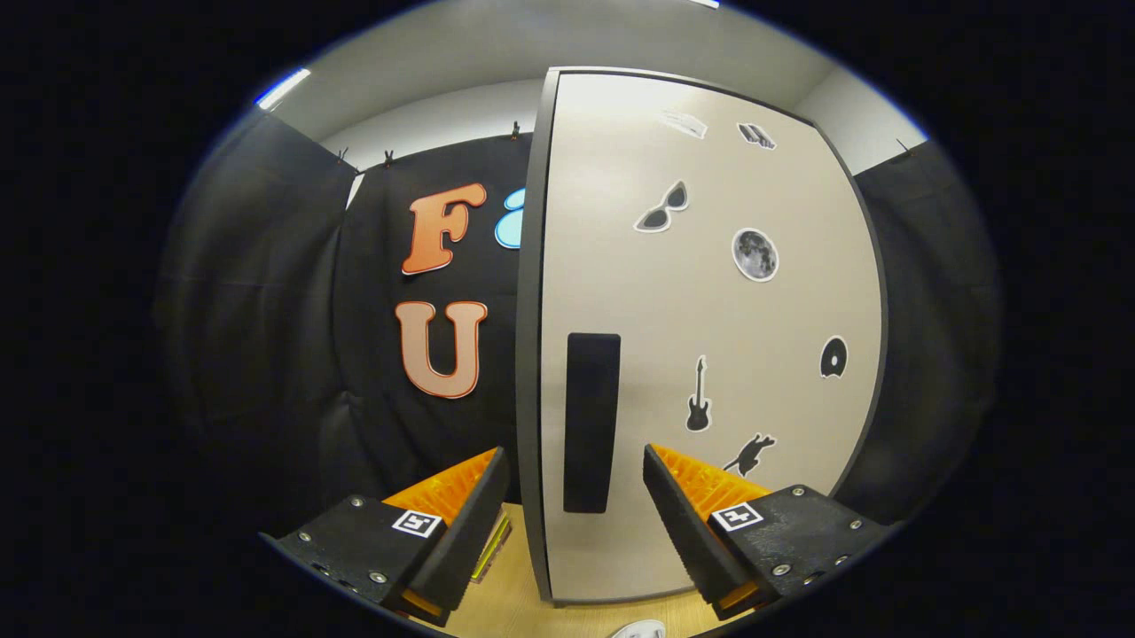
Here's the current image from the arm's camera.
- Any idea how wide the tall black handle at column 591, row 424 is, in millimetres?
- Approximately 31 mm.
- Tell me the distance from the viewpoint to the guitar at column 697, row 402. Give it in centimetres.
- Around 18.3 cm.
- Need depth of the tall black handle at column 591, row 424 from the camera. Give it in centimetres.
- 17.0 cm, roughly.
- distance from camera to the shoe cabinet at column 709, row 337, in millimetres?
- Looks like 182 mm.
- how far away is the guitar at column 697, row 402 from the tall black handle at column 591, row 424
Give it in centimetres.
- The distance is about 7.6 cm.
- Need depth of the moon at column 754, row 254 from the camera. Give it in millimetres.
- 181 mm from the camera.
